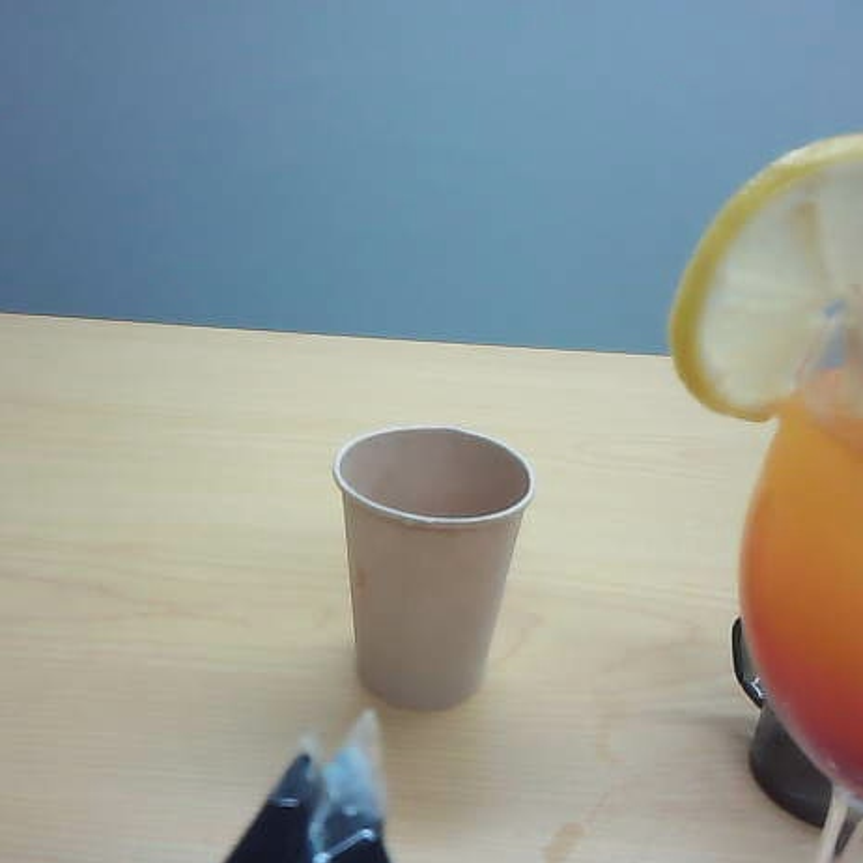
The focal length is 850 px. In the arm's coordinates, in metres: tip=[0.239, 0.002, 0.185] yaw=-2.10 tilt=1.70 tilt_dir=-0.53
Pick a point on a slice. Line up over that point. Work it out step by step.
Slice: pixel (826, 271)
Where the gripper would land: below the image
Gap right in the image ≈ 0.083 m
Gap up in the image ≈ 0.080 m
Image right, in the arm's axes = (cos(yaw), sin(yaw)) = (cos(-2.10), sin(-2.10)) = (-0.505, -0.863)
Image up, in the arm's axes = (-sin(yaw), cos(yaw)) = (0.863, -0.505)
Move = gap right × image right + gap up × image up = 0.083 × (-0.505, -0.863) + 0.080 × (0.863, -0.505) = (0.027, -0.112) m
New position = tip + move = (0.239, 0.002) + (0.027, -0.112) = (0.266, -0.110) m
Distance to move = √(0.027² + (-0.112)²) = 0.115 m
Lined up before the move (within 0.02 m)? 0.115 ≥ 0.02, so no
